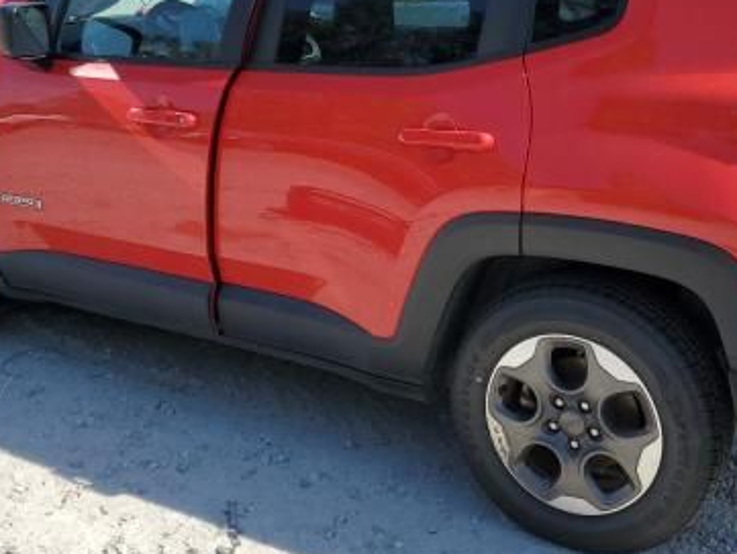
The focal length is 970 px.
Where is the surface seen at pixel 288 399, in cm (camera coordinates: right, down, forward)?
(-29, 44, 355)

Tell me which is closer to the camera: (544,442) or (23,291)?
(544,442)

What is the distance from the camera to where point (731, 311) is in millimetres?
2229

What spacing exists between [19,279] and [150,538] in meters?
1.37

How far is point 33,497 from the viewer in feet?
9.82

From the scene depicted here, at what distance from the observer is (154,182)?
315 centimetres

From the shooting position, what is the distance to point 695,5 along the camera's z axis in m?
2.22

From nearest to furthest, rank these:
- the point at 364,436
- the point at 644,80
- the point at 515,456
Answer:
the point at 644,80 < the point at 515,456 < the point at 364,436

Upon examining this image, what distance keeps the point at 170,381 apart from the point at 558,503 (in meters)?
1.66

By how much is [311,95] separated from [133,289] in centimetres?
102

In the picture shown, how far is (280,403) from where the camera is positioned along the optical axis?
3525 millimetres

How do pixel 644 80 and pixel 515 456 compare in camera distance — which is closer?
pixel 644 80

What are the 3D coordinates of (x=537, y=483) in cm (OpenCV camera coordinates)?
(46, 56, 267)

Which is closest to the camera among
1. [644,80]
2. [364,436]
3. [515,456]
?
[644,80]

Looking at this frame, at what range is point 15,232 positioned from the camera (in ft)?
12.0

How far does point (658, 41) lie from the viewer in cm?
225

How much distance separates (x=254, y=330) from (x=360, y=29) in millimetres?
998

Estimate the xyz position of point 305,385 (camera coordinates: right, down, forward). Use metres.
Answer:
(-0.23, 0.40, 3.65)

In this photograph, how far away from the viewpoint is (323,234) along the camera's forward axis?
282 cm

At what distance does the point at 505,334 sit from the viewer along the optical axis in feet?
8.44

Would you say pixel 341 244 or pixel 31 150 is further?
pixel 31 150

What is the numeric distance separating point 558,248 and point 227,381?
1695 mm

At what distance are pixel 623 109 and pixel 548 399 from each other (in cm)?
80
